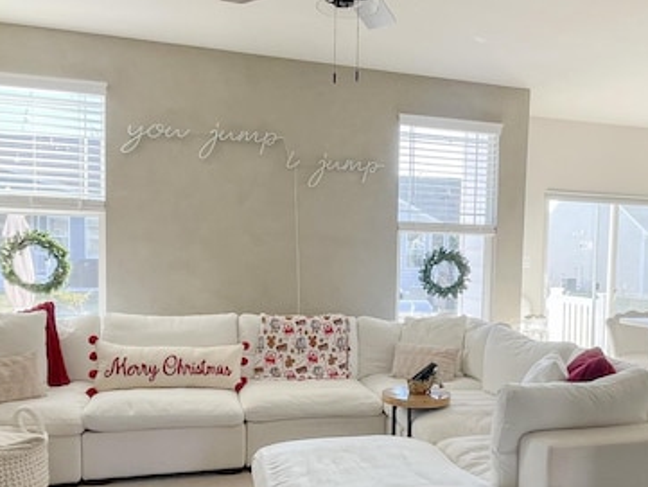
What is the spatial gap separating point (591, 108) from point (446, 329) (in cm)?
306

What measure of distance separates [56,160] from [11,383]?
1.60m

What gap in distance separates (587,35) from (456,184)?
1713 mm

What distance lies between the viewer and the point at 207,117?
4748mm

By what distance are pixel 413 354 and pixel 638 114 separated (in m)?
3.76

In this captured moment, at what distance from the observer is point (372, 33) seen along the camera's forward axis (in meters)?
4.16

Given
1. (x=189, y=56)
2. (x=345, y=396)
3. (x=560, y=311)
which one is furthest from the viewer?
(x=560, y=311)

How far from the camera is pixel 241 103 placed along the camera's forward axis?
4.80 metres

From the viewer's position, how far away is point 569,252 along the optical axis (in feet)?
21.3

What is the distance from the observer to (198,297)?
15.6 feet

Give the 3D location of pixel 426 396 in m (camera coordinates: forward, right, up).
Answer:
(3.37, 0.58, -0.86)

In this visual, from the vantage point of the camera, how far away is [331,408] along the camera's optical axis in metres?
3.84

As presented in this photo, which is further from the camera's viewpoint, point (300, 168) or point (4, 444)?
point (300, 168)

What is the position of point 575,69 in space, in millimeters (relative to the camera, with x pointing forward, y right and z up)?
(4570, 1963, 1362)

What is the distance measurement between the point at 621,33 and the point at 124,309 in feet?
12.8

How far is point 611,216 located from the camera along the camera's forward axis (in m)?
6.51

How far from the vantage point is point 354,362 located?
4421 millimetres

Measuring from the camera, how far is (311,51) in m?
4.61

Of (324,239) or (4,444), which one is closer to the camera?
(4,444)

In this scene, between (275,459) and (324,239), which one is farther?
(324,239)

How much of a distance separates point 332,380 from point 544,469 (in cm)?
231

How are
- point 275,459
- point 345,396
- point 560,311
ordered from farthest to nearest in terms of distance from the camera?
point 560,311
point 345,396
point 275,459

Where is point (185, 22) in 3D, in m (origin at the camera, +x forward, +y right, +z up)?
(4.17, -0.87, 1.43)
